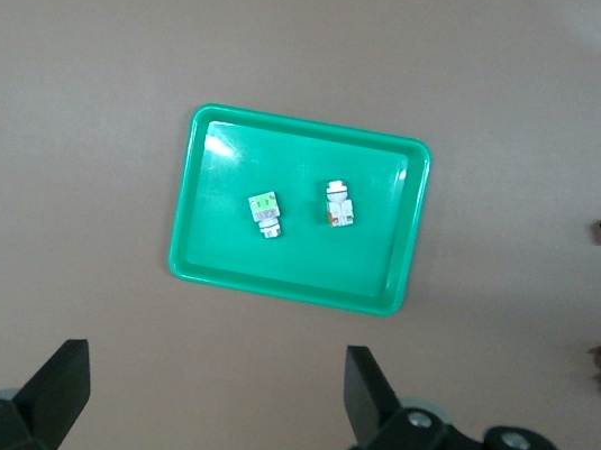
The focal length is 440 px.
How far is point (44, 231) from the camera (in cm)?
64.8
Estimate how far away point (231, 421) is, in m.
0.659
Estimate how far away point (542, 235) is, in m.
0.627
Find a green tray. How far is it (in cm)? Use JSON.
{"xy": [245, 153], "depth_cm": 63.1}
